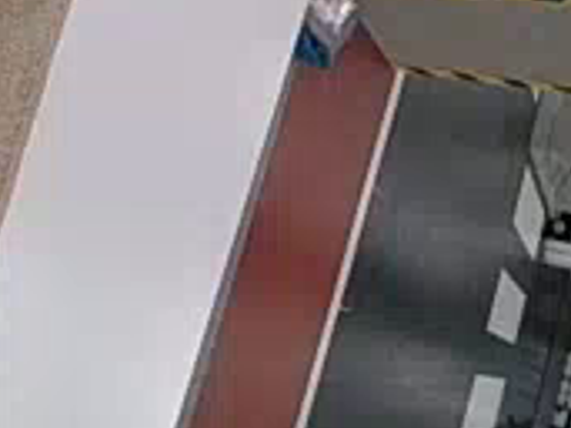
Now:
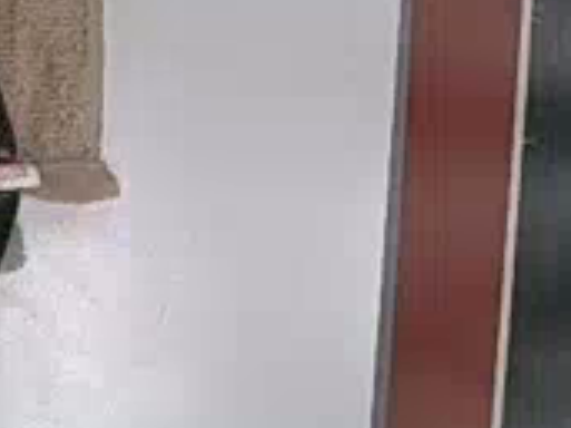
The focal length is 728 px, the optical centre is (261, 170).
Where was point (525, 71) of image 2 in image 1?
[356, 243]
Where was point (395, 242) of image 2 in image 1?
[202, 377]
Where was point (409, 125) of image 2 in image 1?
[241, 268]
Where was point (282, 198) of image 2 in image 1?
[118, 337]
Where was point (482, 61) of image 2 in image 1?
[320, 225]
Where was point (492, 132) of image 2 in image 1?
[315, 291]
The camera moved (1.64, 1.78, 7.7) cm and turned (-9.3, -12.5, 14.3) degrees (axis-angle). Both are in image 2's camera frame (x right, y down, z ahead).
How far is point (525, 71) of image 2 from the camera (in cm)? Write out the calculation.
In image 1: (356, 243)
Lens distortion: small
With the camera's turn undone = (356, 243) rotated by (9.3, 12.5, -14.3) degrees = (525, 78)
Disparity in y = 78 − 71 = 7 px, too small to triangulate
Estimated depth ≈ 277.5 cm
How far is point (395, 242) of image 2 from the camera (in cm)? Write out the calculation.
In image 1: (202, 377)
Lens distortion: small
With the camera's turn undone = (202, 377) rotated by (9.3, 12.5, -14.3) degrees = (397, 245)
Disparity in y = 245 − 242 = 3 px, too small to triangulate
Estimated depth ≈ 206.7 cm
